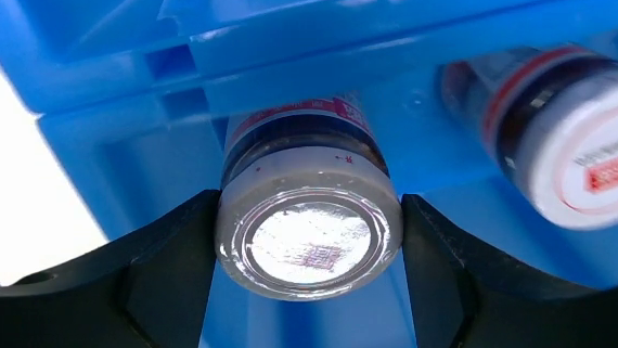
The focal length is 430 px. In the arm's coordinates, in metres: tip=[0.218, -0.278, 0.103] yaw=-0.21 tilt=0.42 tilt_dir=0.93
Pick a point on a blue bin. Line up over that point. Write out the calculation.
Blue bin: pixel (152, 14)
Where the gripper would land: (310, 202)
Error right in the image ≈ -0.044 m
Error up in the image ≈ 0.062 m
Image right, in the arm's axes = (cos(yaw), sin(yaw)) = (cos(-0.21), sin(-0.21)) = (0.978, -0.208)
Image up, in the arm's axes = (-sin(yaw), cos(yaw)) = (0.208, 0.978)
Move = error right × image right + error up × image up = -0.044 × (0.978, -0.208) + 0.062 × (0.208, 0.978) = (-0.030, 0.070) m
Target = tip + move = (0.218, -0.278) + (-0.030, 0.070) = (0.188, -0.208) m
Distance to move = √((-0.030)² + 0.070²) = 0.076 m
Lined up before the move (within 0.02 m)? 0.076 ≥ 0.02, so no
